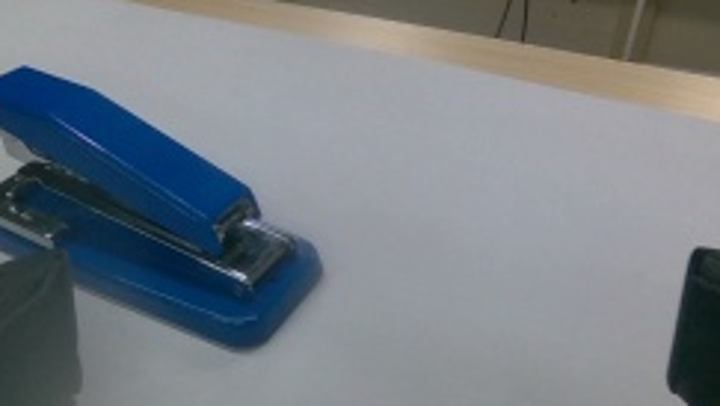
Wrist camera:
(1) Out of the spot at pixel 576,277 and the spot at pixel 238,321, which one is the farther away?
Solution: The spot at pixel 576,277
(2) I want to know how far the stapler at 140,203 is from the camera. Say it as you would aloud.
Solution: Two hundred eight millimetres
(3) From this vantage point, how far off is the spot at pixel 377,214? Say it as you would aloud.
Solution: Two hundred fifty-nine millimetres
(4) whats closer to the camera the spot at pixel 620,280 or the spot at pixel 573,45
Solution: The spot at pixel 620,280
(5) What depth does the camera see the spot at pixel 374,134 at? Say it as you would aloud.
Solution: Three hundred ten millimetres
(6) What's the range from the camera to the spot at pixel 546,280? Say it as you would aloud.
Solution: Two hundred twenty-eight millimetres
